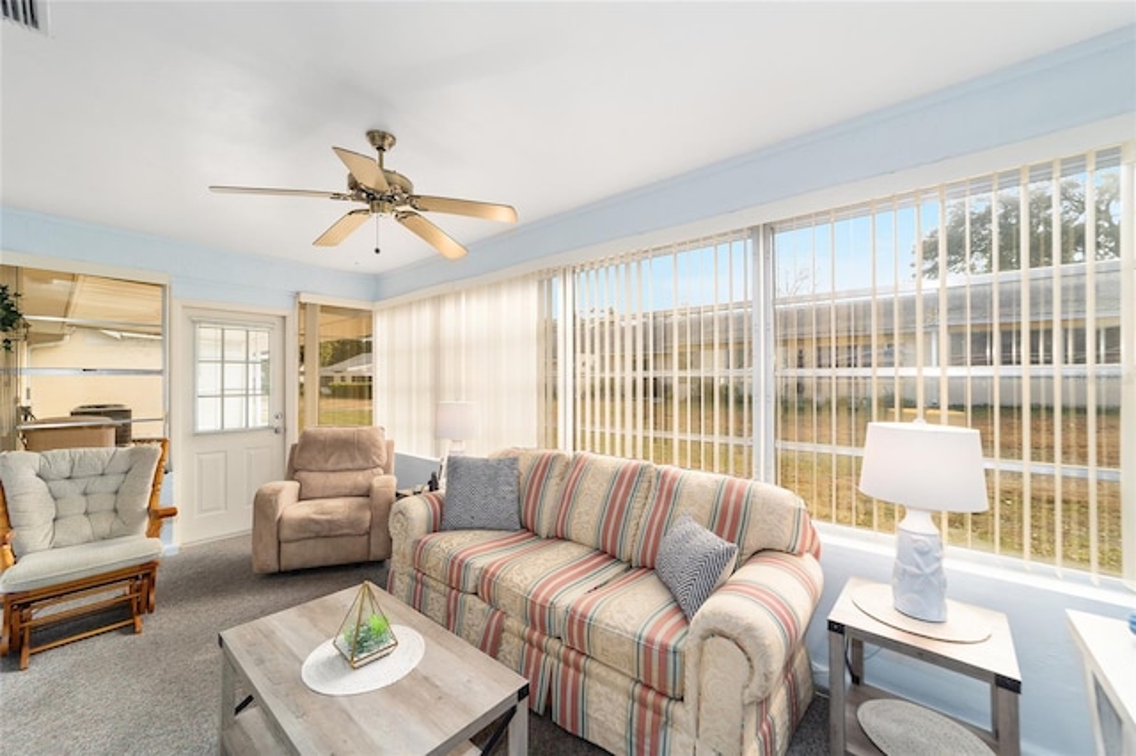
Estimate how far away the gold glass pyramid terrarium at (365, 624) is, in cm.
158.3
